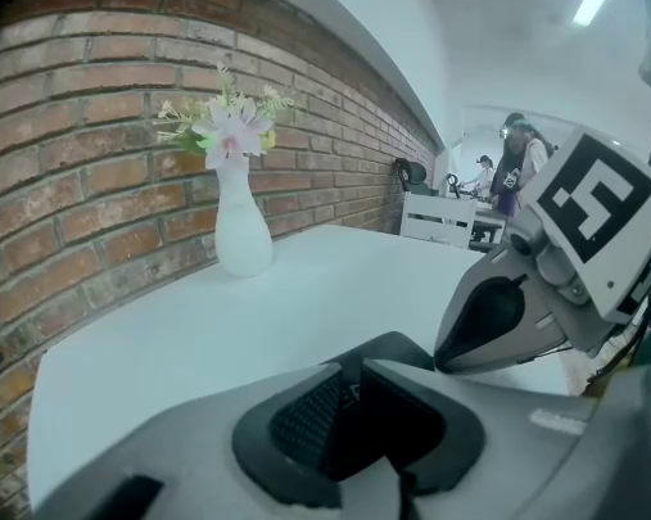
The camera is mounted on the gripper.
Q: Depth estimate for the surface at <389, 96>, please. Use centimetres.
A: About 89.0 centimetres from the camera.
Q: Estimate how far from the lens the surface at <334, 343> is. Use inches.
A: 7.9 inches or so.
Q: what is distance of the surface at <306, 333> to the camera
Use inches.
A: About 8.6 inches.
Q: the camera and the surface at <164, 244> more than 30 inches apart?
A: No.
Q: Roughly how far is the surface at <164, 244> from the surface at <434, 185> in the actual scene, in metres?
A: It's about 3.032 metres.
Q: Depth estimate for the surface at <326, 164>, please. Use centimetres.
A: About 64.3 centimetres.
